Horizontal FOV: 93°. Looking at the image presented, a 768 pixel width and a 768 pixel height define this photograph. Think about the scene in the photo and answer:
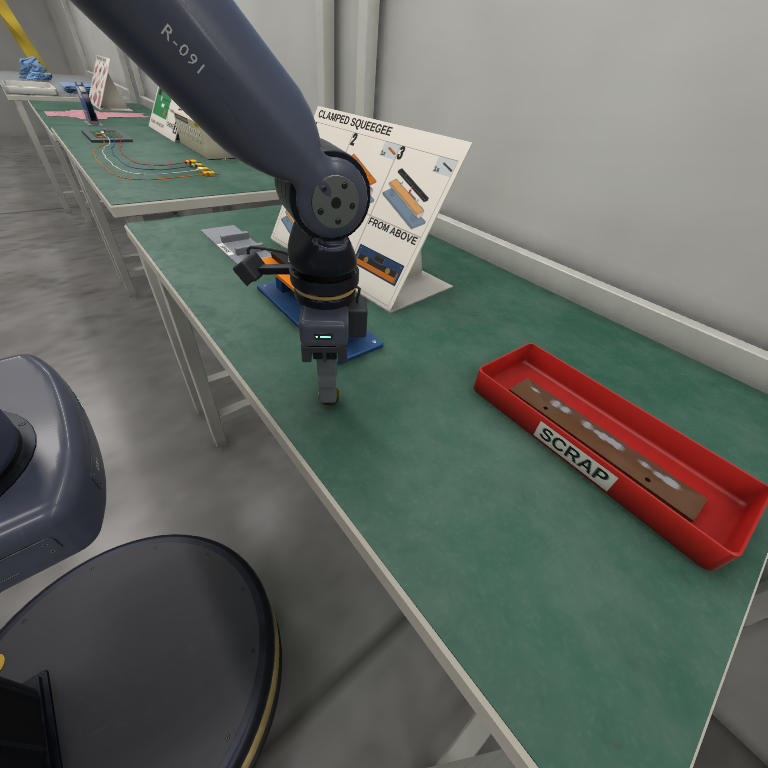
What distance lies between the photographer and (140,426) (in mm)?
1480

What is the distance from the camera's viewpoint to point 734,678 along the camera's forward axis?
0.867 m

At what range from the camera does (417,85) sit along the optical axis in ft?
3.079

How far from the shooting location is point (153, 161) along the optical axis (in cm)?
134.1

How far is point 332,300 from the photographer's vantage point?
1.176 ft

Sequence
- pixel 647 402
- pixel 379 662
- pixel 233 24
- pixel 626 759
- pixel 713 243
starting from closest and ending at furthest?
pixel 233 24 < pixel 626 759 < pixel 647 402 < pixel 713 243 < pixel 379 662

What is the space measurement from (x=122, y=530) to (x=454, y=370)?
4.038 feet

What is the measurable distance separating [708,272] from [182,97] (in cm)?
80.5

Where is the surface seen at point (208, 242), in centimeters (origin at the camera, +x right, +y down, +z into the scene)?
(-40.9, -33.0, 84.2)

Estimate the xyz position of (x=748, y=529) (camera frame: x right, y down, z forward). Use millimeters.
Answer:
(360, 144, 357)

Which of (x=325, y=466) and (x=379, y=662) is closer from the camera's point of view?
(x=325, y=466)

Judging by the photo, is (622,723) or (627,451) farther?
(627,451)

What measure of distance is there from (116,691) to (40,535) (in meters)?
0.626

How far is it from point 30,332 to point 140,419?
3.206 feet

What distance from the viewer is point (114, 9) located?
191mm

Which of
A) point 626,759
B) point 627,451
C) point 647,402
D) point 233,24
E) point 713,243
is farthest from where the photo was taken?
point 713,243

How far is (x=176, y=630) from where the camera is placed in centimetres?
77.1

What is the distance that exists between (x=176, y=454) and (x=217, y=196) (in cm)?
94.2

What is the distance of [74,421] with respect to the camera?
1.295ft

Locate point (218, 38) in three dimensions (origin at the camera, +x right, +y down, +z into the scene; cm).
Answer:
(-9.6, -20.1, 21.0)

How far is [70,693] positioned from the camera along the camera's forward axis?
0.684 metres

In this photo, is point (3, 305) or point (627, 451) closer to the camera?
point (627, 451)

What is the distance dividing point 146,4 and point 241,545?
1.255m
